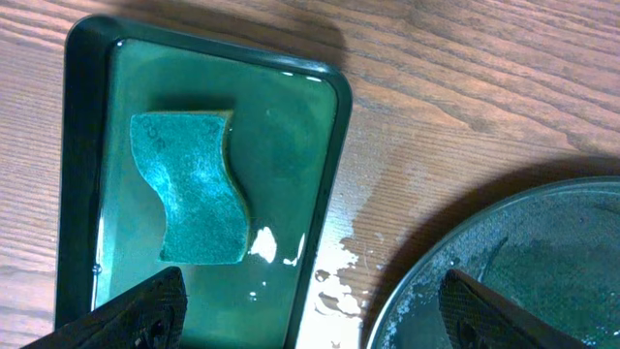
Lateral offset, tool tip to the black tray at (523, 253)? right: 17.9 cm
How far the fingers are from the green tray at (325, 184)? 15.2 cm
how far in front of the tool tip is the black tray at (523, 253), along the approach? 13.7 cm
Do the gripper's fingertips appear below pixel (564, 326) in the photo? no
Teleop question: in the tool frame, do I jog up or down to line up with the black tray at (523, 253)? down
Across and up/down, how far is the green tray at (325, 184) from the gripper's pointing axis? right: 1.1 cm, down: 4.2 cm
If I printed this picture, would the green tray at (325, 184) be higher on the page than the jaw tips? yes
